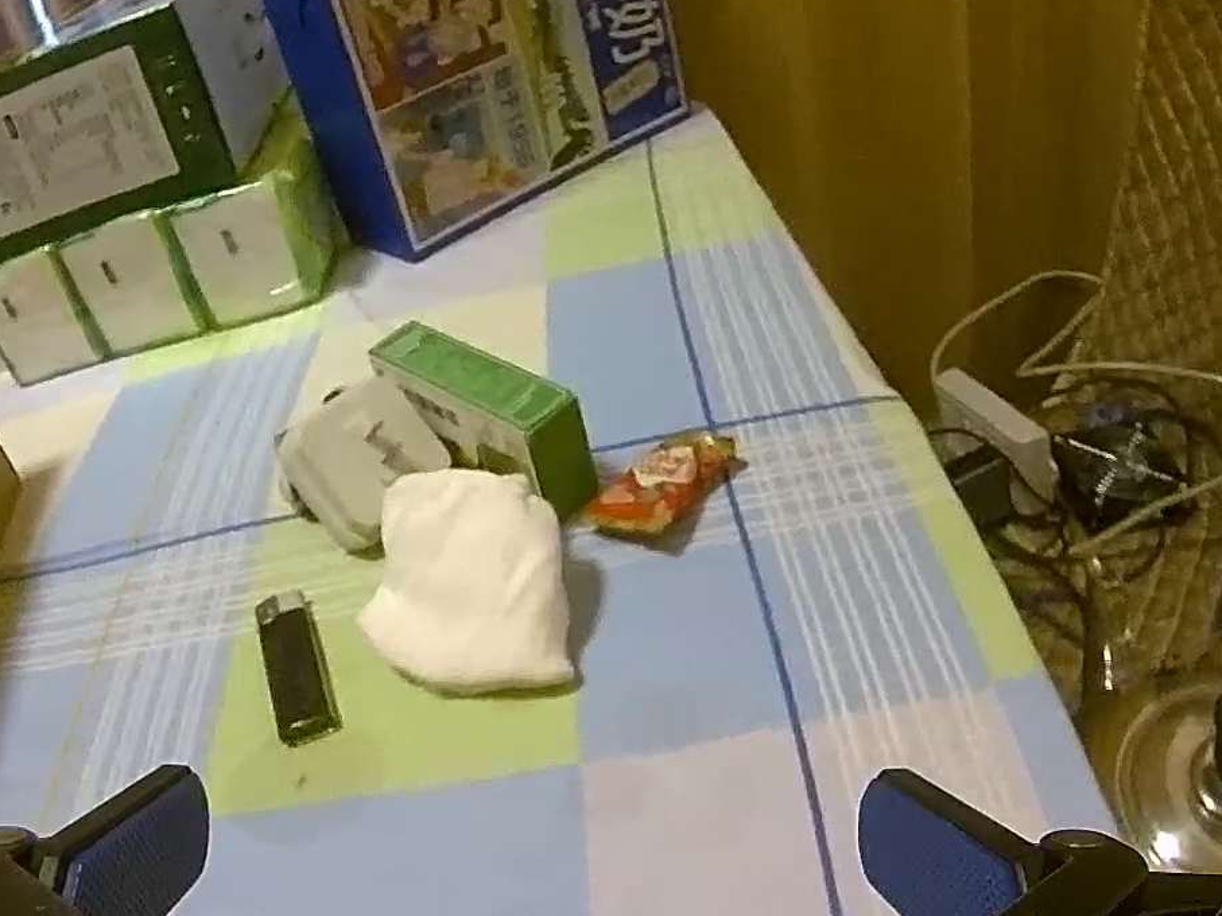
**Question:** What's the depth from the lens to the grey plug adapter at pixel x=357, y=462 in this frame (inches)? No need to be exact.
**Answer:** It's roughly 18in from the lens.

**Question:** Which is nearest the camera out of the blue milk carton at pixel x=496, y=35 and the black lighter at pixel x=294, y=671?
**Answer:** That would be the black lighter.

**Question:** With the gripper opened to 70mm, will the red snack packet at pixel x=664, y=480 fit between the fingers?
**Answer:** Yes

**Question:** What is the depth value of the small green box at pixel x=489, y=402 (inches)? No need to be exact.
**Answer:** Looks like 17in.

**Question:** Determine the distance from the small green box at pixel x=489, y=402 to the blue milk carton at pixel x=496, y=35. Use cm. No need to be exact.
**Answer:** My estimate is 35cm.

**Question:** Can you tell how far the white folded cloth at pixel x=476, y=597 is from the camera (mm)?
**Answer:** The depth is 380mm.

